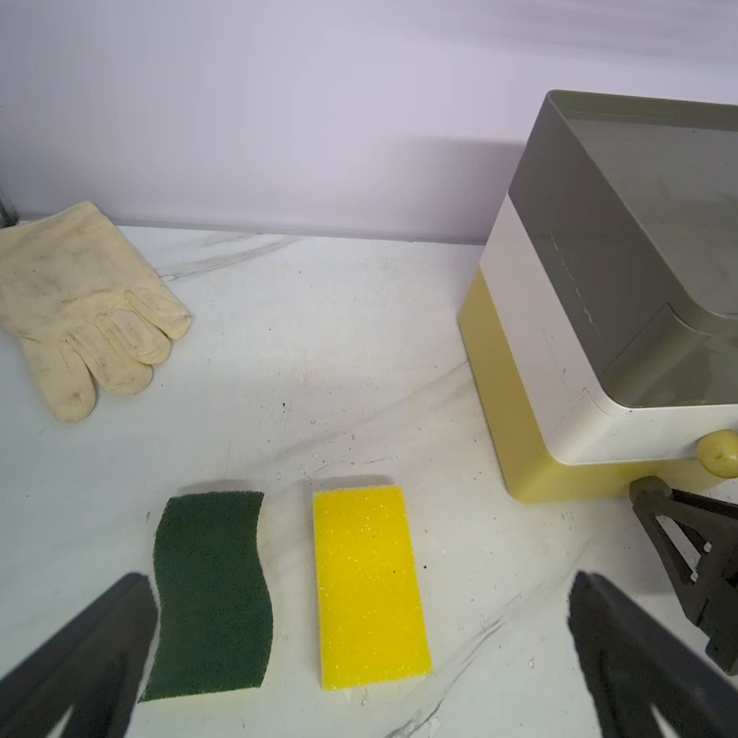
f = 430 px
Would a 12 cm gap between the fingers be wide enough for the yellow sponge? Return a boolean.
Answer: true
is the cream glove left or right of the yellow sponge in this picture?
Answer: left
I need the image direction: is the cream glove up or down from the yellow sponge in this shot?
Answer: up
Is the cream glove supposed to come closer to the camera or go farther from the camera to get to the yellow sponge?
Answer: closer
